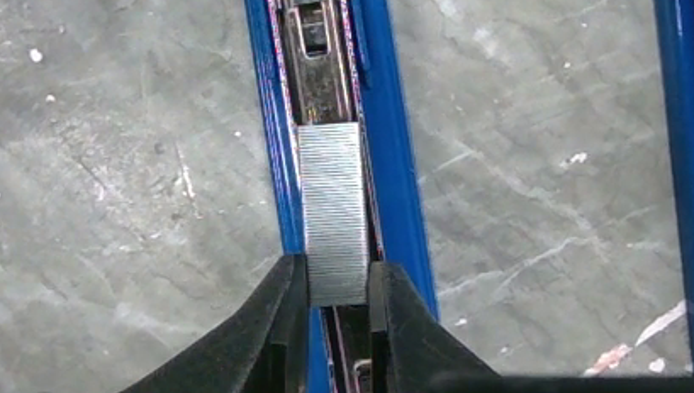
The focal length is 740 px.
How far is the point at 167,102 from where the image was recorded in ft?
0.596

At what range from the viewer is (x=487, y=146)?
18.0 centimetres

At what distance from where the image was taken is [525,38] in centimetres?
17.5

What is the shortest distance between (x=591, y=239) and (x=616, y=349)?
3.0 cm

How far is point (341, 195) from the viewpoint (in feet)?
0.478

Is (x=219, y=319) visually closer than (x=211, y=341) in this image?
No

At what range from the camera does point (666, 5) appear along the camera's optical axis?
0.548 feet

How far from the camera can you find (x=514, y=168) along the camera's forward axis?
18.0cm

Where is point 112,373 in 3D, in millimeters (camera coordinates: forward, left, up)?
(196, 61, -46)

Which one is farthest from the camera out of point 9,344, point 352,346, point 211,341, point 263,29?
point 9,344

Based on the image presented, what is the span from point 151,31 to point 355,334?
89 millimetres

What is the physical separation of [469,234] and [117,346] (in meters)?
0.095

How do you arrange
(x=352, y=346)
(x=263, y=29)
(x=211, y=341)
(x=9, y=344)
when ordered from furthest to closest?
(x=9, y=344) > (x=263, y=29) > (x=352, y=346) > (x=211, y=341)

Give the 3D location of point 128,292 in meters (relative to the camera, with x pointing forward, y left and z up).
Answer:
(0.191, 0.056, -0.025)

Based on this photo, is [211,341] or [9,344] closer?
[211,341]

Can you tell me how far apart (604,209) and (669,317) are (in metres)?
0.034

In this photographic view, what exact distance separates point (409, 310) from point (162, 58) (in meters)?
0.101

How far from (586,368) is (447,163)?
6.5 centimetres

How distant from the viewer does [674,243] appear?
18.2cm

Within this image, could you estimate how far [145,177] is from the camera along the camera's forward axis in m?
0.185

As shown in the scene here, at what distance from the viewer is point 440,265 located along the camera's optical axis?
0.186 metres

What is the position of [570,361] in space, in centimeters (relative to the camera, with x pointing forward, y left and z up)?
(18.9, -5.8, -4.3)

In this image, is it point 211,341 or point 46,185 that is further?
point 46,185
